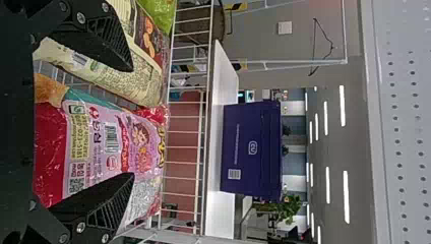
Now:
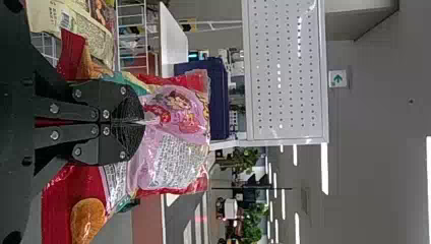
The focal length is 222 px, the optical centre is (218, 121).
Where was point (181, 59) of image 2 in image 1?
[231, 100]
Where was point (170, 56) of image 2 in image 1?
[220, 97]
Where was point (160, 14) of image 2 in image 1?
[213, 54]
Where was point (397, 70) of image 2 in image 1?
out of view
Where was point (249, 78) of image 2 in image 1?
[380, 148]
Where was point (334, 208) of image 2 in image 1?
out of view
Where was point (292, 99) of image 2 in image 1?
out of view
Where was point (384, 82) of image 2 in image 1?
out of view
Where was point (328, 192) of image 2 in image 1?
out of view
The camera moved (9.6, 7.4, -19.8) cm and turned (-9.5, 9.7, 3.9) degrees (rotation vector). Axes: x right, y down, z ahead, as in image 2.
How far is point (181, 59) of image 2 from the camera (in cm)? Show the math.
In image 1: (231, 100)
Lens distortion: small
Corrected for the turn = (231, 100) rotated by (9.5, -9.7, -3.9) degrees = (190, 62)
Shift in x = 190 − 181 = 9 px, too small to triangulate
Depth by eye ≈ 162.6 cm
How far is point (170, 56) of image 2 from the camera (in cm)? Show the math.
In image 1: (220, 97)
Lens distortion: small
Corrected for the turn = (220, 97) rotated by (9.5, -9.7, -3.9) degrees = (178, 59)
Shift in x = 178 − 170 = 8 px, too small to triangulate
Depth by eye ≈ 141.2 cm
